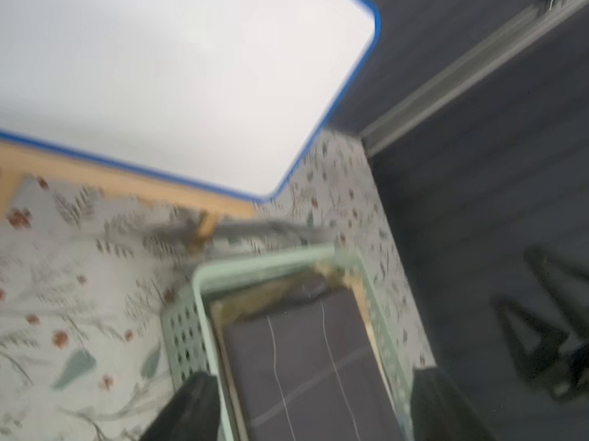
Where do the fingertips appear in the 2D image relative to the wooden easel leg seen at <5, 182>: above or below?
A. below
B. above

A

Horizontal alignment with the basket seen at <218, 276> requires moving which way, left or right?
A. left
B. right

A

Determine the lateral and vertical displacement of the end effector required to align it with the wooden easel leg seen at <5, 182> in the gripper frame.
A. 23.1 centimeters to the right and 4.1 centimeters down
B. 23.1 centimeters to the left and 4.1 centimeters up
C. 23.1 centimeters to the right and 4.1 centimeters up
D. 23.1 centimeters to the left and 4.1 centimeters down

D

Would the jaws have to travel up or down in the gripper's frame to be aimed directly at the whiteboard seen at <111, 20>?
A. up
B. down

A

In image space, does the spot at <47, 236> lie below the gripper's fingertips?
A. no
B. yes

A

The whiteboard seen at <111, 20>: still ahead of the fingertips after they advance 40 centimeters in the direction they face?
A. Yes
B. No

B

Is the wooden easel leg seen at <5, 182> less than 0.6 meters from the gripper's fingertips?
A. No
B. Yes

B

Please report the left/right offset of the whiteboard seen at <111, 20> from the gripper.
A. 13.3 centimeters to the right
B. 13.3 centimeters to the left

B

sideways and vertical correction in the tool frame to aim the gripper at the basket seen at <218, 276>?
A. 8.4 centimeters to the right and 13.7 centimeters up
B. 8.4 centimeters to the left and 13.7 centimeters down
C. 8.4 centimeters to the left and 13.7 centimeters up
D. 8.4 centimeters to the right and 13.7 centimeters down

B

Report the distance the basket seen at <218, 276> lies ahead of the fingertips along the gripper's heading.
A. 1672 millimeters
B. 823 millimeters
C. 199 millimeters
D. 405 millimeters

C

